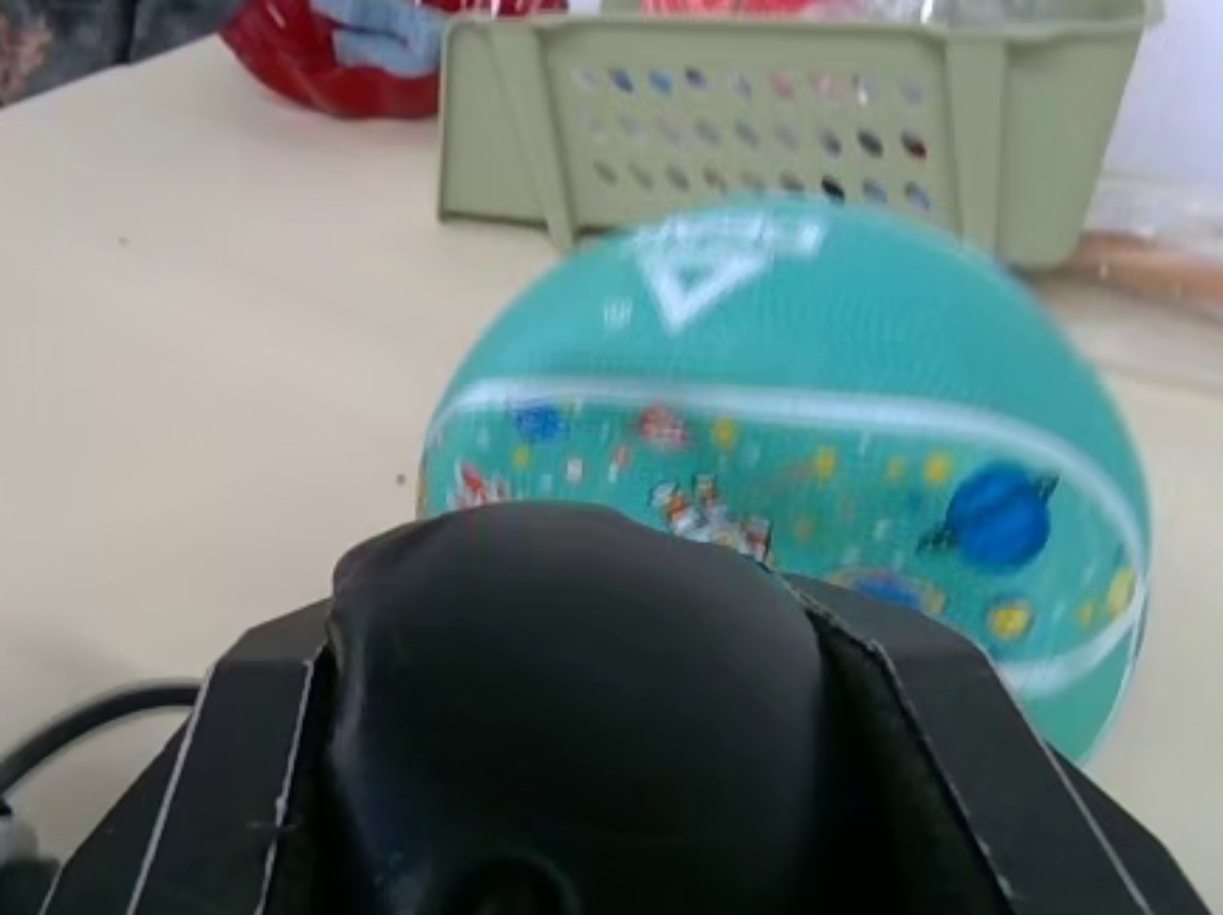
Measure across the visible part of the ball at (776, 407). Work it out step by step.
True size ≈ 14.9 cm
Opposite edges: (511, 308), (1148, 548)
Apparent size = √((1148 - 511)² + (548 - 308)²) = 681 px
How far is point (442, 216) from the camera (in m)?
0.587
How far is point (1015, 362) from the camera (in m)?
0.209
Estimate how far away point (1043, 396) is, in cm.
20.9
